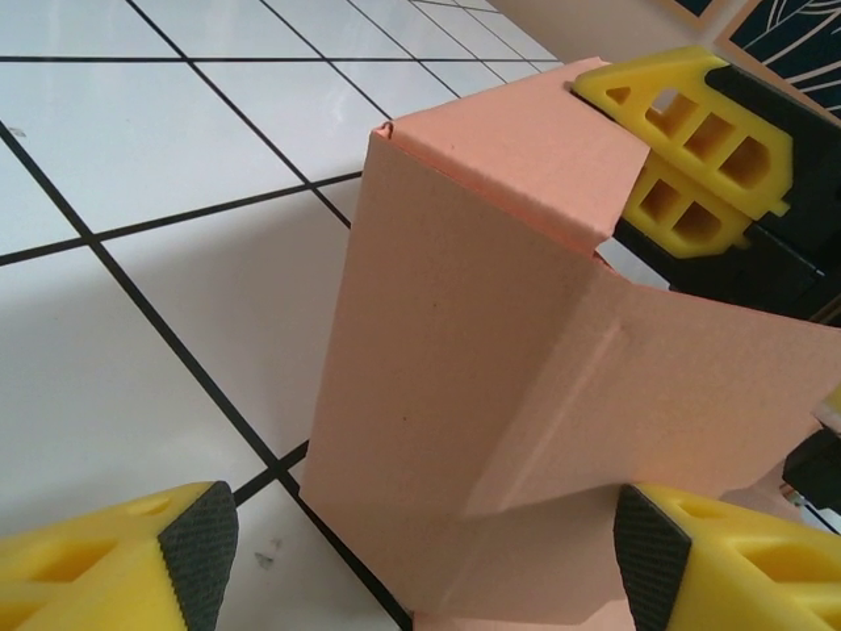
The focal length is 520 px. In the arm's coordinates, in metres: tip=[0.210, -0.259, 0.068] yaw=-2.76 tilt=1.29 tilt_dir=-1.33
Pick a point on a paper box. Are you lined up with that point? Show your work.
Paper box: pixel (506, 381)
Spot straight below the gripper: (318, 605)
Gap right in the image ≈ 0.001 m
Gap up in the image ≈ 0.009 m
Image right, in the arm's axes = (cos(yaw), sin(yaw)) = (cos(-2.76), sin(-2.76)) = (-0.928, -0.372)
Image up, in the arm's axes = (-sin(yaw), cos(yaw)) = (0.372, -0.928)
Move = gap right × image right + gap up × image up = 0.001 × (-0.928, -0.372) + 0.009 × (0.372, -0.928) = (0.002, -0.009) m
New position = tip + move = (0.210, -0.259) + (0.002, -0.009) = (0.212, -0.268) m
Length of the move = √(0.002² + (-0.009)²) = 0.009 m
Lined up (within 0.02 m)? 0.009 < 0.02, so yes
